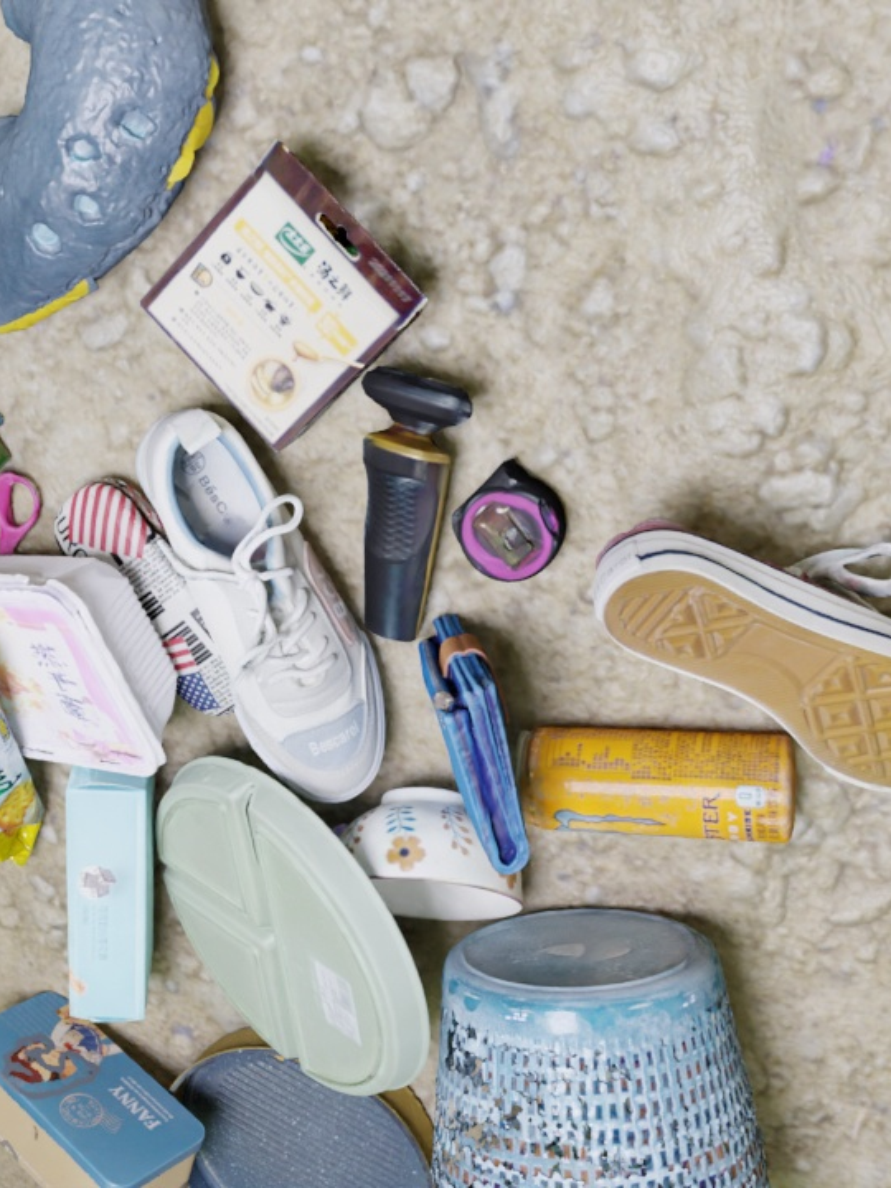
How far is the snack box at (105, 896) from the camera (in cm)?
96.5
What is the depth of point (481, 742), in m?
0.798
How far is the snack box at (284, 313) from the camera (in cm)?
80.6
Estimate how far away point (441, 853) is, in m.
0.849
